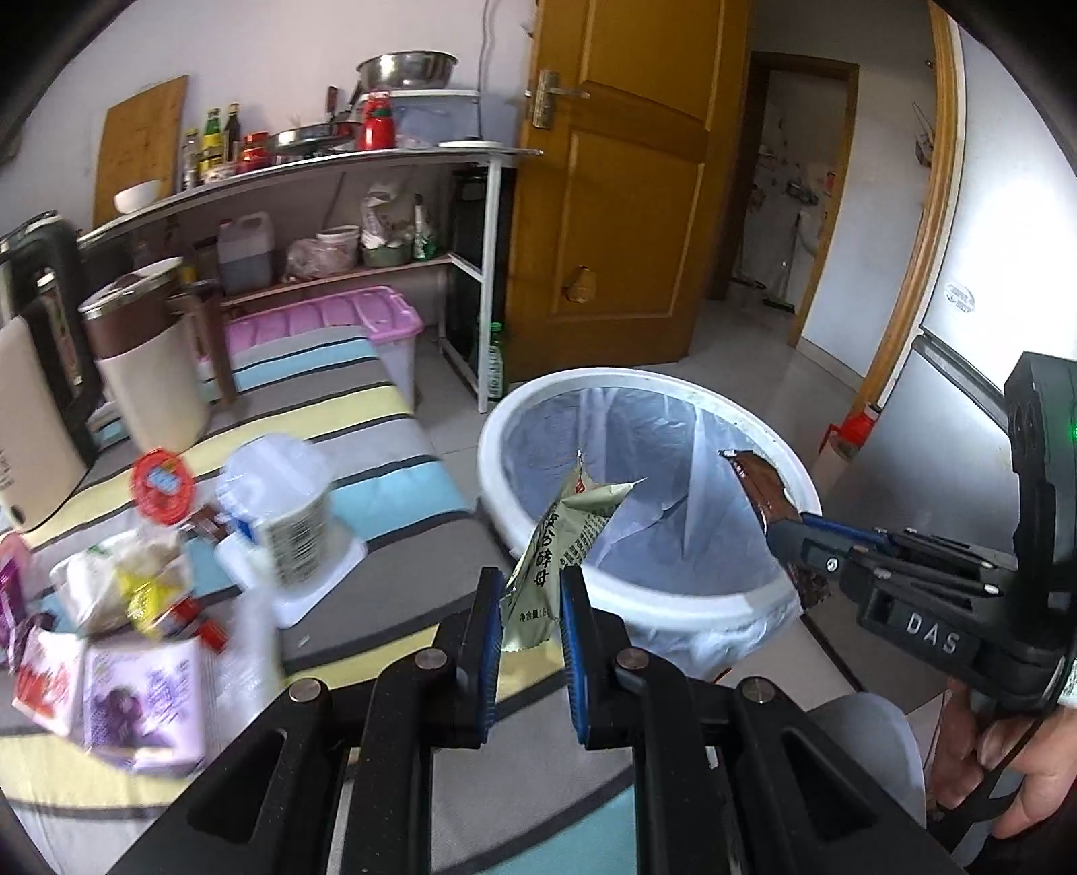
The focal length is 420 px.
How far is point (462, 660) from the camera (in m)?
0.076
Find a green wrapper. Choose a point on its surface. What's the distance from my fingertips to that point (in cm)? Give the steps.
Where the fingertips would meet: at (533, 578), depth ≈ 13.1 cm
Green wrapper: at (563, 539), depth ≈ 13.2 cm
Forward = object depth − fingertip depth = 13.2 − 13.1 = 0.1 cm
Right of the fingertips ≈ 1.0 cm
Down from the fingertips ≈ -1.3 cm
Straight-line distance = √(forward² + right² + down²) = √(0.1² + 1.0² + (-1.3)²) = 1.6 cm
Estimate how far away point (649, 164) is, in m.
0.976
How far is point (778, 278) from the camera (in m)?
2.828
